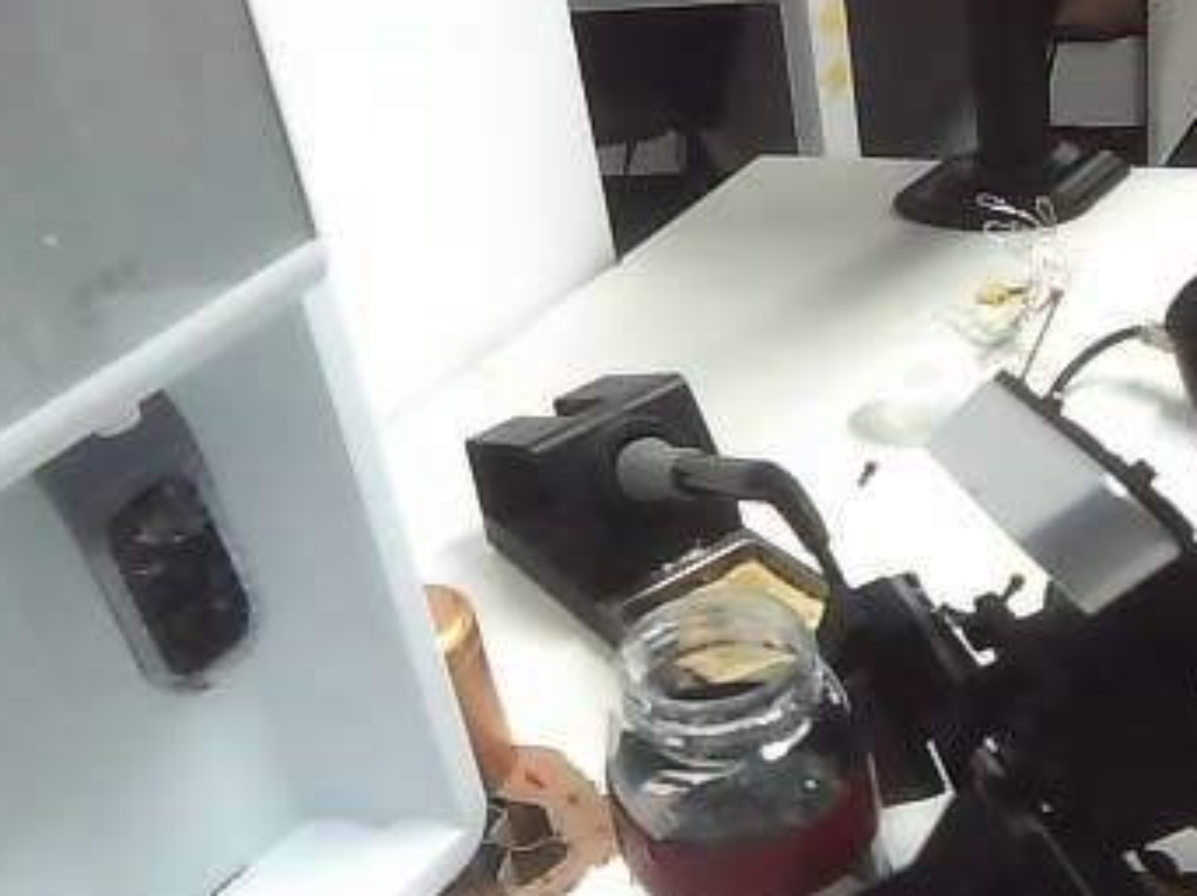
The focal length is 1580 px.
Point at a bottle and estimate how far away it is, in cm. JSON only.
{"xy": [740, 778], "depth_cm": 35.8}
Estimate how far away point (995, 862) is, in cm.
33.4
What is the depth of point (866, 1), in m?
1.370
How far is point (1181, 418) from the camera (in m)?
0.605
